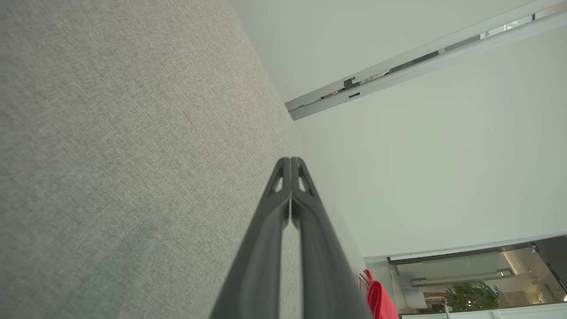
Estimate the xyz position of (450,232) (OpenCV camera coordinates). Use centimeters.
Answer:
(76.8, 37.2, 97.4)

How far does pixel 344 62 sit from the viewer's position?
0.635m

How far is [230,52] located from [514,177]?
3.593 feet

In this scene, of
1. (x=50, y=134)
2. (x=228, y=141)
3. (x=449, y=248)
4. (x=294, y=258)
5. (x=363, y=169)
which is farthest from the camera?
(x=449, y=248)

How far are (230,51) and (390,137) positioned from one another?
65.3cm

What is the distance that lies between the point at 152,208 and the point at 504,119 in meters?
0.966

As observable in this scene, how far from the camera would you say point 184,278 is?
0.490 feet

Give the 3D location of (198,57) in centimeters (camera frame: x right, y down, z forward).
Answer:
(-8.9, -9.8, 22.2)

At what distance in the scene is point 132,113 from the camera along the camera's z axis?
14.7 cm

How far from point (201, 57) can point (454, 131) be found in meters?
0.820

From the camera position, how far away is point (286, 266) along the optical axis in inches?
9.71

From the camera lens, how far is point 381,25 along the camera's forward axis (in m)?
0.566

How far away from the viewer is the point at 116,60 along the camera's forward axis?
0.146 meters

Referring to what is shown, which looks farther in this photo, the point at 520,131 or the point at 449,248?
the point at 449,248

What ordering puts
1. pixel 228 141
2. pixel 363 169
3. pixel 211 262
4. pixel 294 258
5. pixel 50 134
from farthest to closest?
pixel 363 169, pixel 294 258, pixel 228 141, pixel 211 262, pixel 50 134

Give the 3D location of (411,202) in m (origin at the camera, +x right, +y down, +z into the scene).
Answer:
(0.540, 0.215, 0.907)

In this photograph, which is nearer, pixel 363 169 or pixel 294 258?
pixel 294 258

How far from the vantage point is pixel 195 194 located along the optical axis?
6.84 inches

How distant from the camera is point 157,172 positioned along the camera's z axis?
0.152 metres

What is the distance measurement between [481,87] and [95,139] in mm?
883

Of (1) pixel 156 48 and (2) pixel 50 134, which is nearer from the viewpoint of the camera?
(2) pixel 50 134

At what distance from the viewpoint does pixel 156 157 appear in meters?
0.154

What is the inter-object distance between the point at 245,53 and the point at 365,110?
511 millimetres
